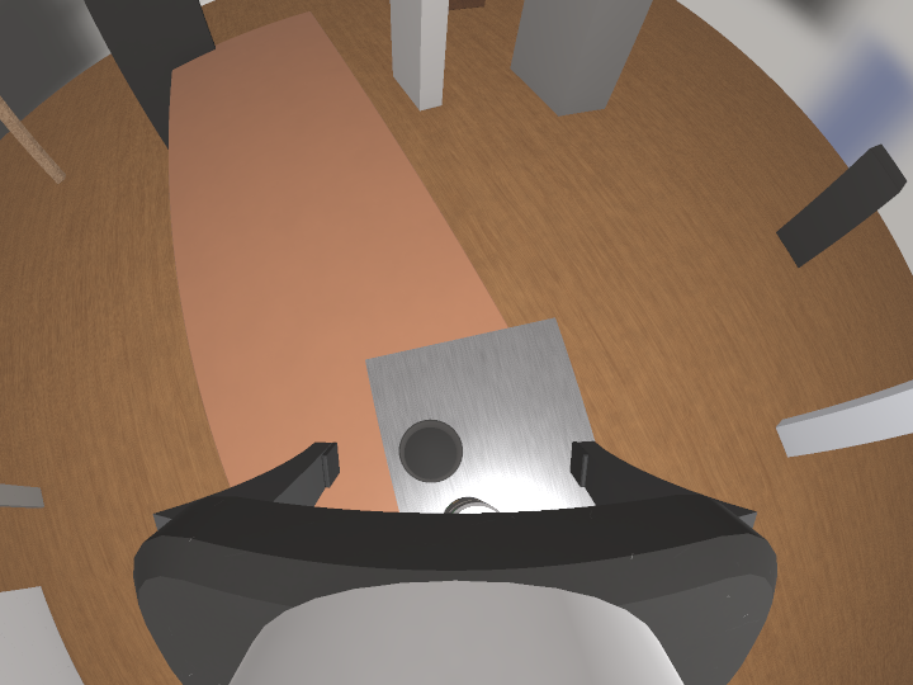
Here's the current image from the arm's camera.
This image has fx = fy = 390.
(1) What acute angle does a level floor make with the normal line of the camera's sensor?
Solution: ~71°
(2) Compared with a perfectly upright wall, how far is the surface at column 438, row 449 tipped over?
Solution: ~90°
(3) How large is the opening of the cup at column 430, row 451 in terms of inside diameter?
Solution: ~7.6 centimetres
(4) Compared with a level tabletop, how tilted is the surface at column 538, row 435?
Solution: ~0°
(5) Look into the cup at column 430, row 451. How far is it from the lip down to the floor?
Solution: ~6.3 centimetres
